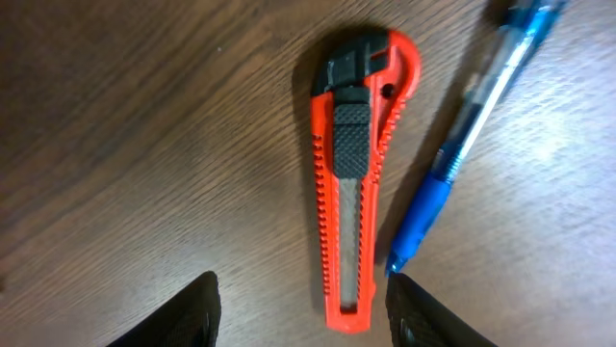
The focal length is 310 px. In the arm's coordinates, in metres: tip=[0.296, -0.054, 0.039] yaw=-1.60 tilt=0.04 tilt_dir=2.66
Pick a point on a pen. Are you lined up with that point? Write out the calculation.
Pen: at (516, 48)
Spot straight below the gripper: (307, 200)
Error right in the image ≈ 0.070 m
Error up in the image ≈ 0.064 m
Image right, in the arm's axes = (cos(yaw), sin(yaw)) = (cos(-1.60), sin(-1.60)) = (-0.029, -1.000)
Image up, in the arm's axes = (-sin(yaw), cos(yaw)) = (1.000, -0.029)
Move = error right × image right + error up × image up = 0.070 × (-0.029, -1.000) + 0.064 × (1.000, -0.029) = (0.062, -0.072) m
Goal = tip + move = (0.296, -0.054) + (0.062, -0.072) = (0.358, -0.126) m
Length of the move = √(0.062² + (-0.072)²) = 0.095 m
Lined up (within 0.02 m)? 0.095 ≥ 0.02, so no
